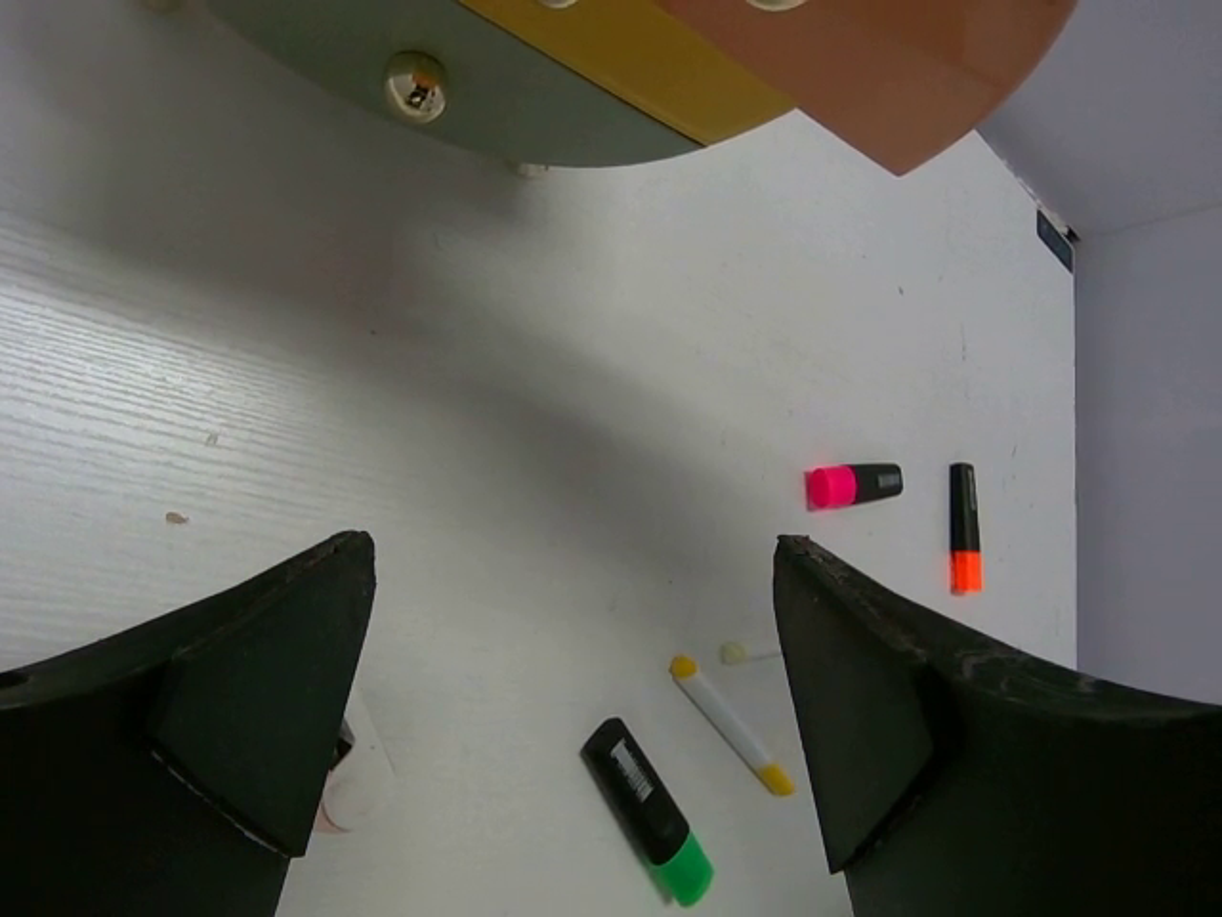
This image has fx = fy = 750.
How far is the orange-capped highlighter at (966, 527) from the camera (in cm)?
60.9
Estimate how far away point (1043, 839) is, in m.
0.061
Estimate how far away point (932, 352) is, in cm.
61.3
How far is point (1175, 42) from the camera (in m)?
0.628
